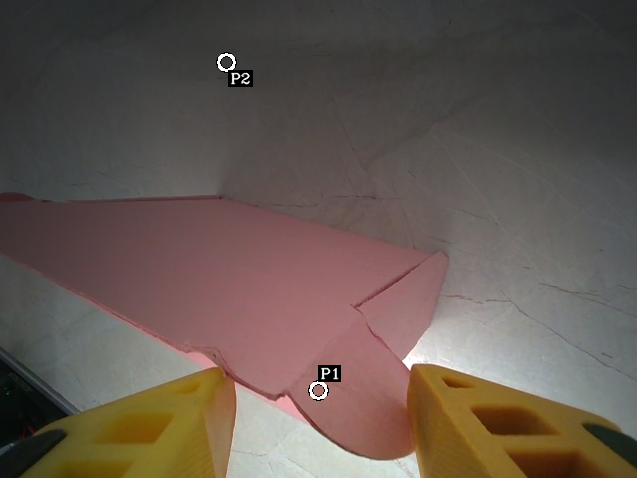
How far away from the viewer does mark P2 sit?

I'd estimate 9.6 in.

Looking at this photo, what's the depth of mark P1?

Depth: 3.3 in.

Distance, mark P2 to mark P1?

Straight line: 8.8 in.

